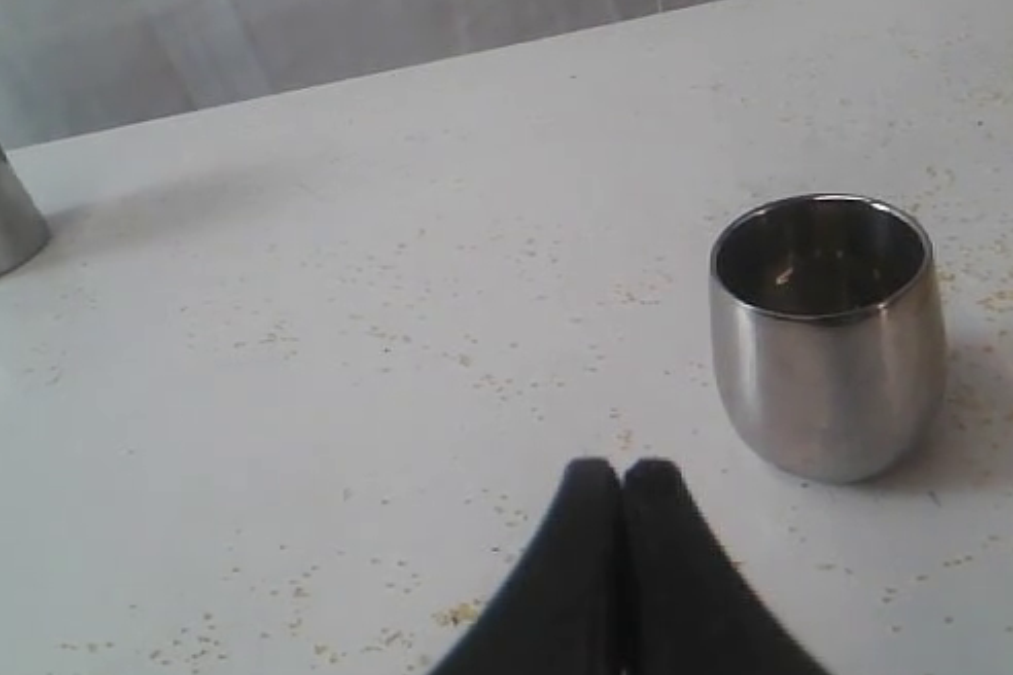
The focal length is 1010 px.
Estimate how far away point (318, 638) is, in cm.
30.8
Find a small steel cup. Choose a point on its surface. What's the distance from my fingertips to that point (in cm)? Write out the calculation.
Where the fingertips would meet: at (620, 533), depth ≈ 12.0 cm
Small steel cup: at (812, 247), depth ≈ 33.9 cm
Ahead = object depth − fingertip depth = 33.9 − 12.0 = 21.9 cm
Right of the fingertips ≈ 6.7 cm
Down from the fingertips ≈ -3.7 cm
Distance = √(ahead² + right² + down²) = √(21.9² + 6.7² + (-3.7)²) = 23.2 cm
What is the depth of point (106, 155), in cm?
68.4
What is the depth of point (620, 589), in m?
0.090
